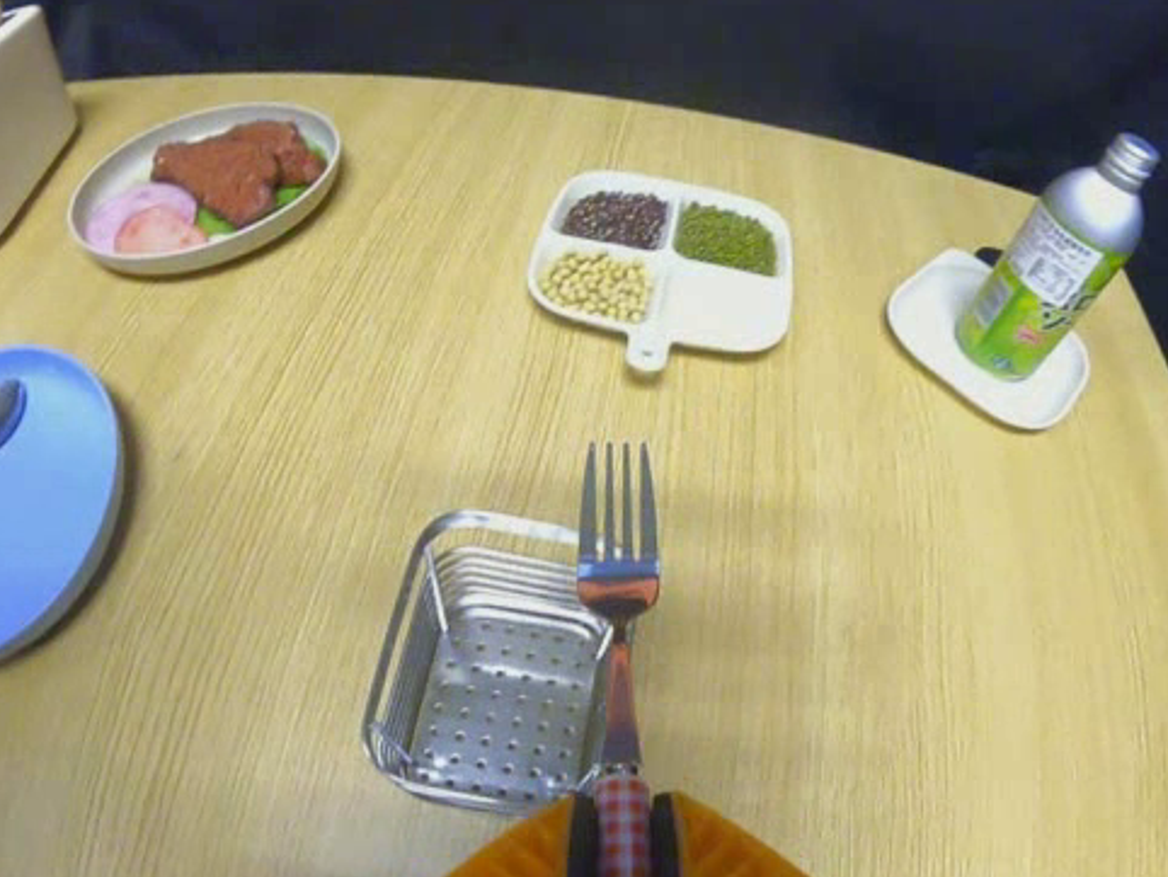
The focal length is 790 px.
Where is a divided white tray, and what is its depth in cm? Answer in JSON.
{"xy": [718, 308], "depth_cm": 43.5}
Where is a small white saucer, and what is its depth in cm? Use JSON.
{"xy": [924, 308], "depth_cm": 46.3}
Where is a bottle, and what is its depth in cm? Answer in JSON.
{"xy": [1084, 224], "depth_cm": 32.7}
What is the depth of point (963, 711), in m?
0.32
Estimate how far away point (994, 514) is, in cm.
38.6
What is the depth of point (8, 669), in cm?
27.9
